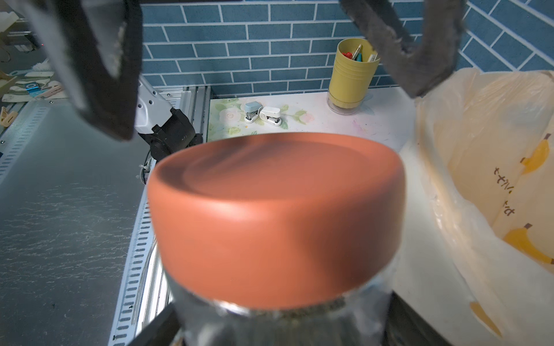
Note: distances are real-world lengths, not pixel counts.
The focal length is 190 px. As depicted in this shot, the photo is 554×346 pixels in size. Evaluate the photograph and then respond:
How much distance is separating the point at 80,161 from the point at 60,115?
202 mm

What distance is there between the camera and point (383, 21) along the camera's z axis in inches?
3.03

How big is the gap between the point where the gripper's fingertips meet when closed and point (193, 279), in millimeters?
53

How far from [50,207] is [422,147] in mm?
685

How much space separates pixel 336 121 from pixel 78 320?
700mm

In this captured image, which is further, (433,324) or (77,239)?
(77,239)

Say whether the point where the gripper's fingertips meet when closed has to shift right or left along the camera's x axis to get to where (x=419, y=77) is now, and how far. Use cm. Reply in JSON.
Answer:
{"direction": "right", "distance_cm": 4.9}

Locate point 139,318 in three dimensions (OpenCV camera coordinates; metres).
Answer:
(-0.244, 0.226, 0.337)

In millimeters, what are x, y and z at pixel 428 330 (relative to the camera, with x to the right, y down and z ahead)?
(49, 46, 64)

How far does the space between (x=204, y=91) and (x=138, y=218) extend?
41.1 cm

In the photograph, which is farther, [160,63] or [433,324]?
[160,63]

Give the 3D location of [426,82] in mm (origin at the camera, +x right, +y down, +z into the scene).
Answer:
(51, -32, 68)

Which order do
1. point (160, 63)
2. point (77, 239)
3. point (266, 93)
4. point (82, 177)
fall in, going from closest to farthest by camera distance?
1. point (77, 239)
2. point (82, 177)
3. point (160, 63)
4. point (266, 93)

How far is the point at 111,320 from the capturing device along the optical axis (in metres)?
0.334

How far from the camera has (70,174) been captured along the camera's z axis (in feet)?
1.543

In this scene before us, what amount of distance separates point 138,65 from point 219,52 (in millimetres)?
598

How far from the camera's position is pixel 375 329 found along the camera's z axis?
0.213ft

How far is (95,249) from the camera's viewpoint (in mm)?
390

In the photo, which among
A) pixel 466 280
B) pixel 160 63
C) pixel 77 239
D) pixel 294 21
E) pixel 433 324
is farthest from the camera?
pixel 160 63

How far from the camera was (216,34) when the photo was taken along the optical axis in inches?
20.83

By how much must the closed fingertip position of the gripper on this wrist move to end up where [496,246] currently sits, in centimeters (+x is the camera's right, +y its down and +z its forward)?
(12.1, -1.6, 1.4)

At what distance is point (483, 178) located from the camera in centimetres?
26.2

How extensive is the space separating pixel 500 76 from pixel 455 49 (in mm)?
249

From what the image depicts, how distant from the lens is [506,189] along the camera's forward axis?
0.829ft

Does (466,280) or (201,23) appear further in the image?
(201,23)

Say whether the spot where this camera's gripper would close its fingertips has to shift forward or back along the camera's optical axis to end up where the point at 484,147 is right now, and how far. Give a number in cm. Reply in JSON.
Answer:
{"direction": "forward", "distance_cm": 15.3}

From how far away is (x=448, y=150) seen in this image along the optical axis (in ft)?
0.651
